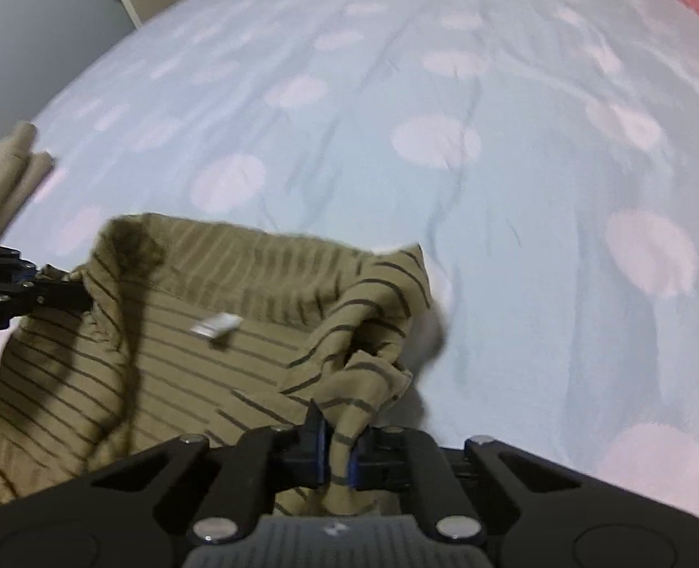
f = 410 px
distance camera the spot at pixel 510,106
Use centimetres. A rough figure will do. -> 32 centimetres
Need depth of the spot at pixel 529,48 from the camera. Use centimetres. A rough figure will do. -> 39 centimetres
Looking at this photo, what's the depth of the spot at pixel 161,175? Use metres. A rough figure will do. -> 0.37 metres
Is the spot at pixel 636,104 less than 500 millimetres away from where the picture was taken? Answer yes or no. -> Yes
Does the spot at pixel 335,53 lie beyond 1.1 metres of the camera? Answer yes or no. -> No
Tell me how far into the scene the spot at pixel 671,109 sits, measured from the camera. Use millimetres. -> 291 millimetres
